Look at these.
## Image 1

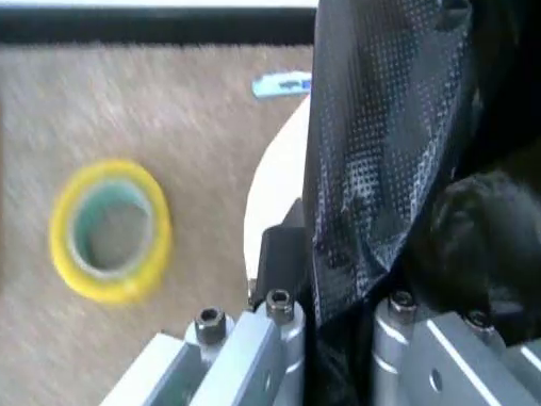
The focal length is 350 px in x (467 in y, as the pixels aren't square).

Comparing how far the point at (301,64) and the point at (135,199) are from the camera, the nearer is the point at (135,199).
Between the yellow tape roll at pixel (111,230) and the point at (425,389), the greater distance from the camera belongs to the yellow tape roll at pixel (111,230).
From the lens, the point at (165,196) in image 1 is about 0.461 metres away.
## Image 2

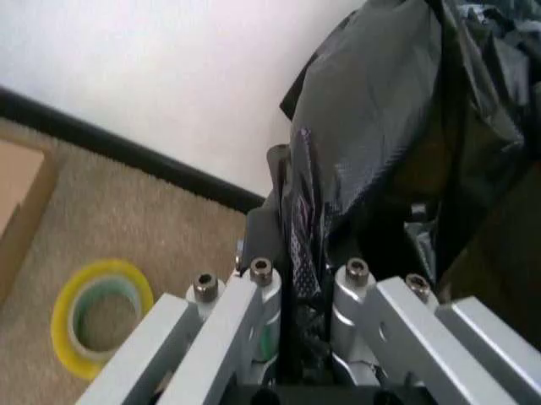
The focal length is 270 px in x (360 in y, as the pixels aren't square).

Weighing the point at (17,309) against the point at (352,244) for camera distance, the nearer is the point at (352,244).
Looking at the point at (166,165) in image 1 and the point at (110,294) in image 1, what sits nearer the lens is the point at (110,294) in image 1.
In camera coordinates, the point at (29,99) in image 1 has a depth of 0.465 metres.
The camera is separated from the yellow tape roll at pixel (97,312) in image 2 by 0.408 metres.
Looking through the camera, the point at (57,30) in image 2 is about 0.367 metres away.
